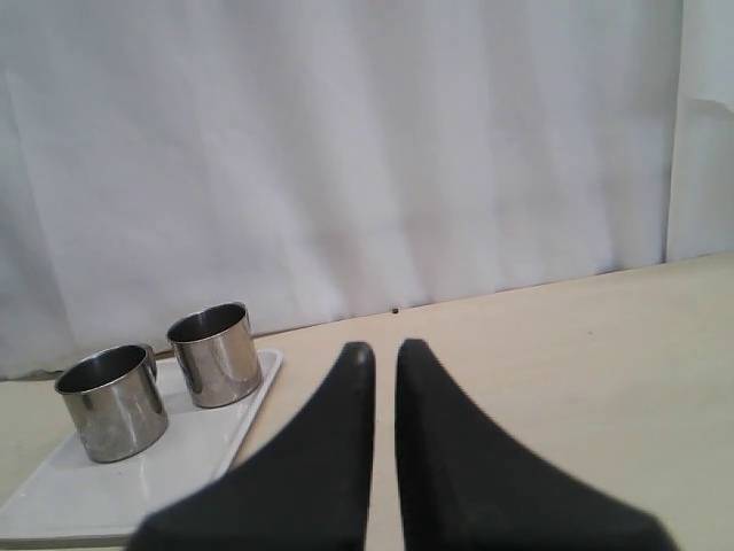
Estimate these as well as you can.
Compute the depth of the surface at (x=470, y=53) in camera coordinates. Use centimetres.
63.0 centimetres
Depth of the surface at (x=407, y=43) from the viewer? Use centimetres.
62.3 centimetres
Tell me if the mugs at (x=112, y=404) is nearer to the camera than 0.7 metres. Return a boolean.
True
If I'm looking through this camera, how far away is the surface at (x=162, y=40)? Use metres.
0.613 metres
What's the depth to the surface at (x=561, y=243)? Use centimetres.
72.4 centimetres
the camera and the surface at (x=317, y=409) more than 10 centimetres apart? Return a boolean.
False
